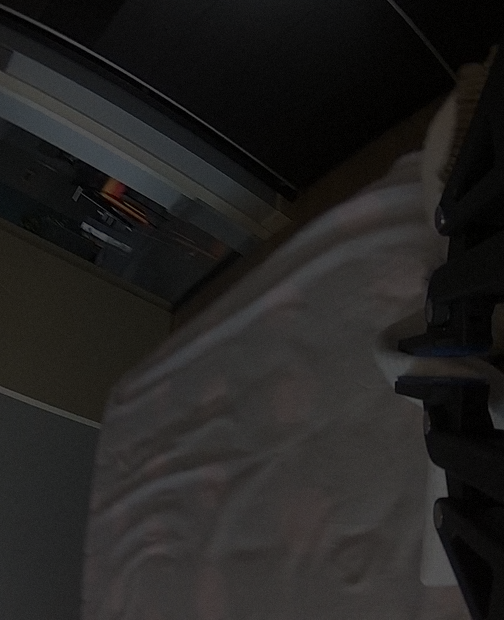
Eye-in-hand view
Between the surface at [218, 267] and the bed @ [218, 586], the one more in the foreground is the bed @ [218, 586].
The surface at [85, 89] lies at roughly 123 cm from the camera.
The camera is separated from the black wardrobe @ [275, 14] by 103 cm.
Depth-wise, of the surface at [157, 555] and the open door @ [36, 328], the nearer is the surface at [157, 555].
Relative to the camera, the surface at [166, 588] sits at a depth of 52 cm.
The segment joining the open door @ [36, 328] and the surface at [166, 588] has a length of 139 cm.
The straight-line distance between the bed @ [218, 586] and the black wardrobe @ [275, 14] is 135 cm.
